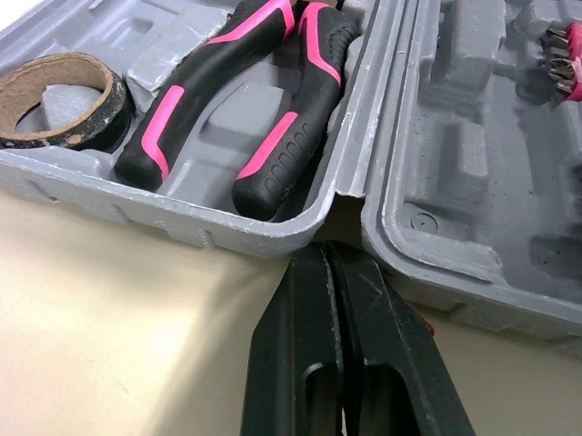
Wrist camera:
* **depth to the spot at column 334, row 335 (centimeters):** 6
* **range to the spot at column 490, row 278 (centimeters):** 7
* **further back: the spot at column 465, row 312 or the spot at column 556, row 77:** spot at column 556, row 77
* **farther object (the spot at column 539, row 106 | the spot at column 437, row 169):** spot at column 539, row 106
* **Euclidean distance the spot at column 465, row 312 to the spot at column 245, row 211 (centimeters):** 6
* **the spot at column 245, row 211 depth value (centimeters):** 9
